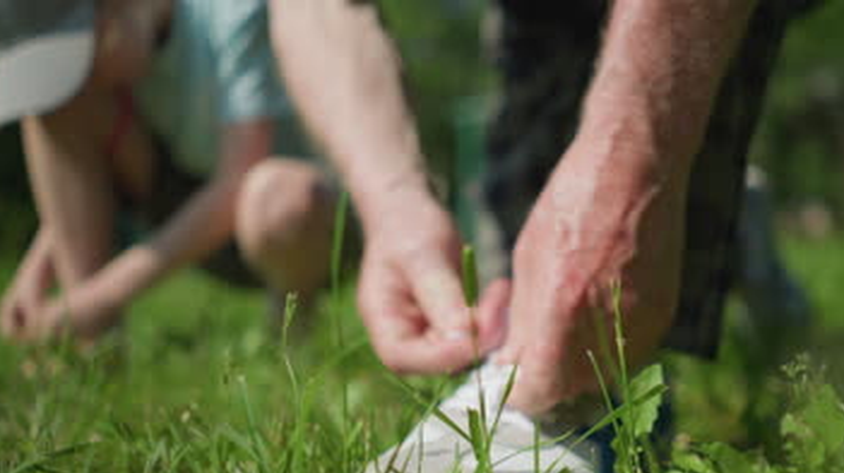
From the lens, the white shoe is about 865 millimetres away.
